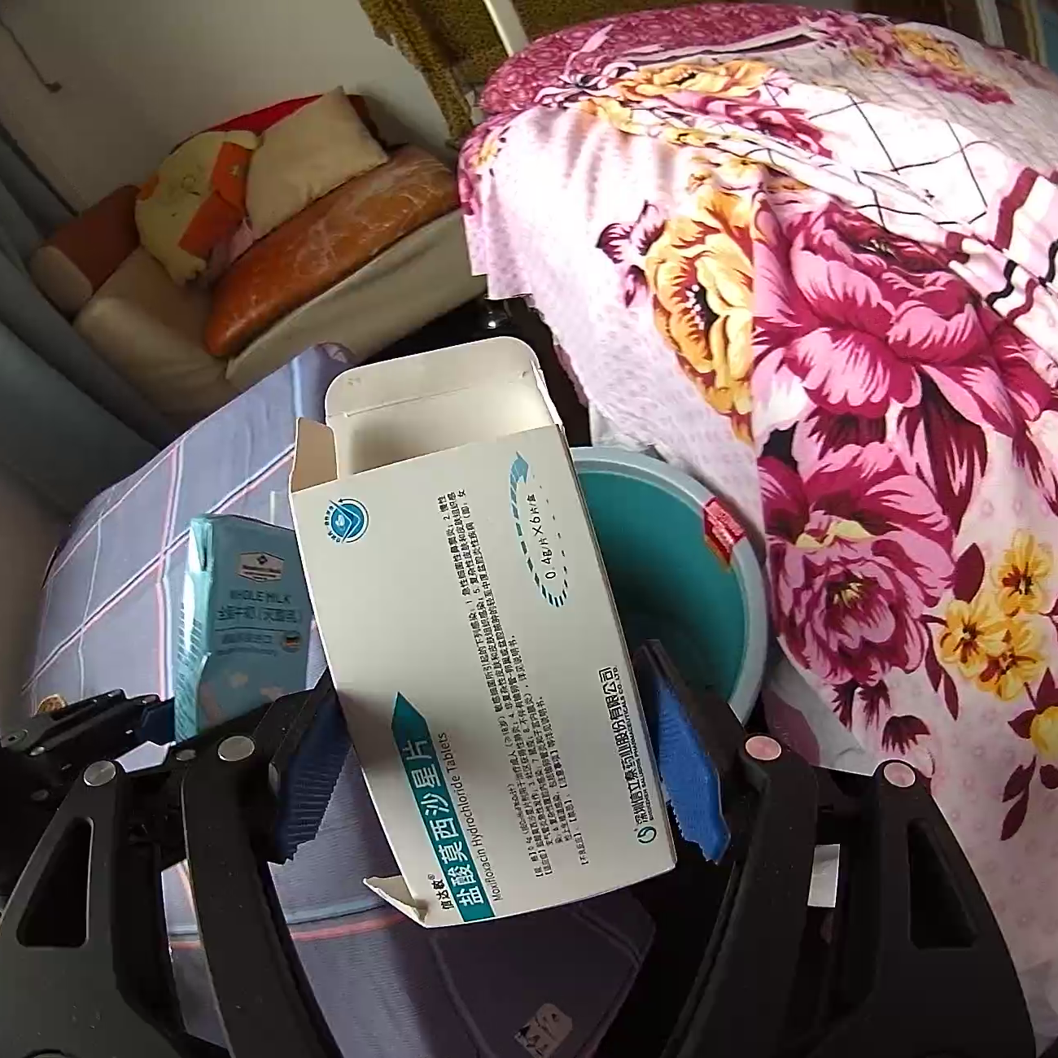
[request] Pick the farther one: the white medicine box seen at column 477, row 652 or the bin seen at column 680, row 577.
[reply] The bin.
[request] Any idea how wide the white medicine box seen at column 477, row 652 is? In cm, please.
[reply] 6.1 cm.
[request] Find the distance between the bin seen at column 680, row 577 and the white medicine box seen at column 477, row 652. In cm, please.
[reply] 30.2 cm.
